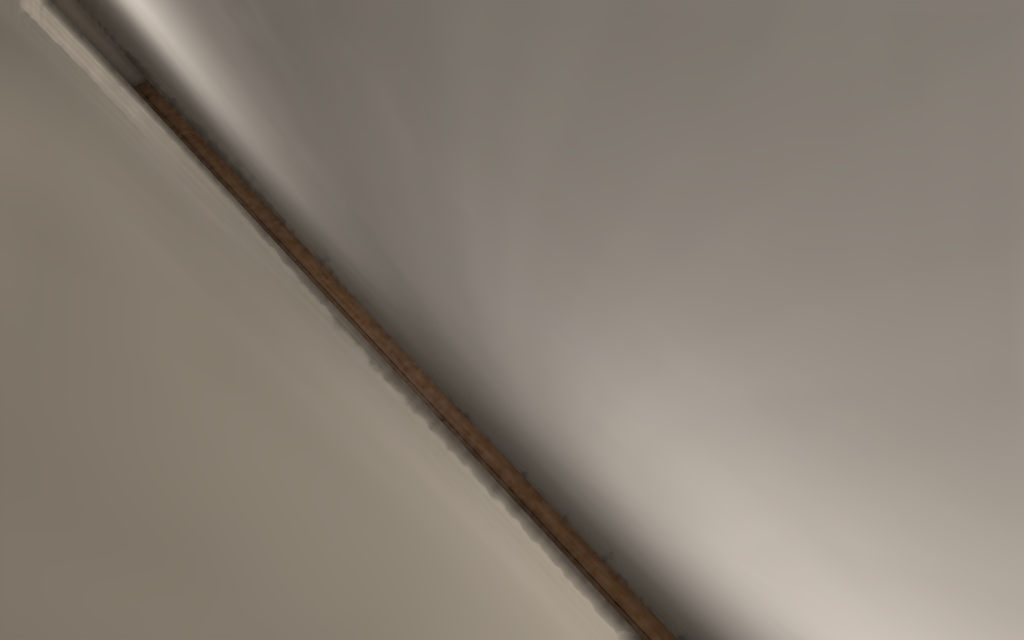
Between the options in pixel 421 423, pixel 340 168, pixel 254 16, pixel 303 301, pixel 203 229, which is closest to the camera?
pixel 203 229

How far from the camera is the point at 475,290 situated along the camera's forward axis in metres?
0.279

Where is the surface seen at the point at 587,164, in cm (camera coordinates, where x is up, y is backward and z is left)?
(4.6, -11.0, -2.2)

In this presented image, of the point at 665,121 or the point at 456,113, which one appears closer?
the point at 665,121

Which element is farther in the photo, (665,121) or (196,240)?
(196,240)

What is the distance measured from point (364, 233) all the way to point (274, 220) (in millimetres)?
2101

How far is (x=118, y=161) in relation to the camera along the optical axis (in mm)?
132

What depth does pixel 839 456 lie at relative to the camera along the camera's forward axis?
116mm

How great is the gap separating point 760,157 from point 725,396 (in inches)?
3.67

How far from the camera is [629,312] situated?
147mm

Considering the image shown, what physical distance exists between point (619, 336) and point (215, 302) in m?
0.143

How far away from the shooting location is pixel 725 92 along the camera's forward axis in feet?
0.234

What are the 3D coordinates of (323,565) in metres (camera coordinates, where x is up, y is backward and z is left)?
(-0.030, -0.045, 0.023)

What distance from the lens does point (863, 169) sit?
0.210 feet

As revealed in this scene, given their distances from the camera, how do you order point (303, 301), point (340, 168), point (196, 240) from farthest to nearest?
point (303, 301) > point (340, 168) > point (196, 240)

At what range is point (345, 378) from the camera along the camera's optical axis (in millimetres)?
185

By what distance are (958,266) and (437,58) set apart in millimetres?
145

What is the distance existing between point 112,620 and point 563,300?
17.0 cm

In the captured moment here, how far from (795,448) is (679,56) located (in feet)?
0.424

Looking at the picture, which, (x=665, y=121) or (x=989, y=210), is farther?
(x=665, y=121)

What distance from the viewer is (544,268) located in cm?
17.4

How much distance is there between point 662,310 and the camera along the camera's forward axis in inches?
5.16

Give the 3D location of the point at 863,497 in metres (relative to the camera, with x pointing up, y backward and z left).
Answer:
(-0.058, -0.121, -0.114)
